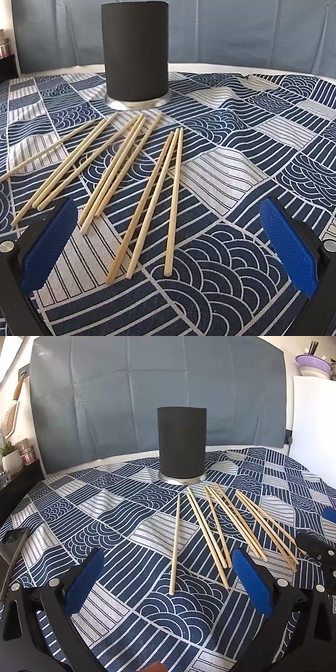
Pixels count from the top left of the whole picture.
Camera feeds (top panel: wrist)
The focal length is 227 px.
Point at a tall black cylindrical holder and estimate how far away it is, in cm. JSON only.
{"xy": [135, 55], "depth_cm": 31.3}
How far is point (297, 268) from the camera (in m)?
0.07
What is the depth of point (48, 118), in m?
0.32
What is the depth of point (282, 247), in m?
0.08
